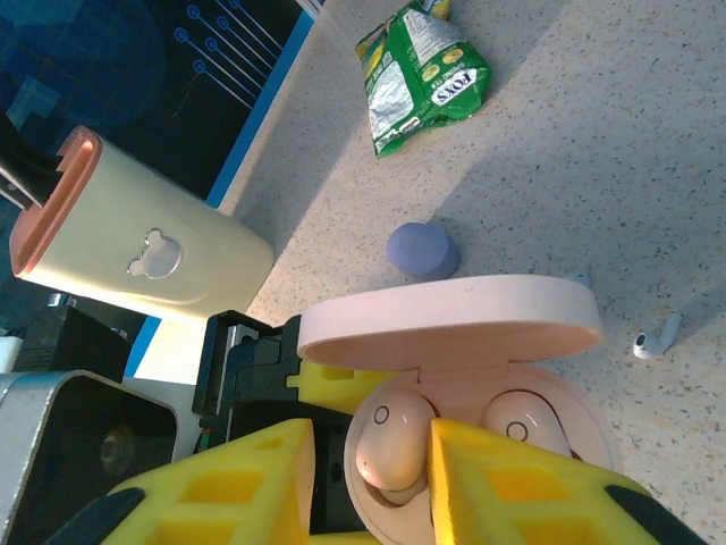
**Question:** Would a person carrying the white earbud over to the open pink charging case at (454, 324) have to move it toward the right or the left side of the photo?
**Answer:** left

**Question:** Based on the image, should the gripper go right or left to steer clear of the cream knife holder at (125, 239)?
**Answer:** right

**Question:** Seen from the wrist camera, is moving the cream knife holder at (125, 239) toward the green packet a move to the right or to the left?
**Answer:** right

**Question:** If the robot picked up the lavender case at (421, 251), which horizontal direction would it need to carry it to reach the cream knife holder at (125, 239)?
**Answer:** left

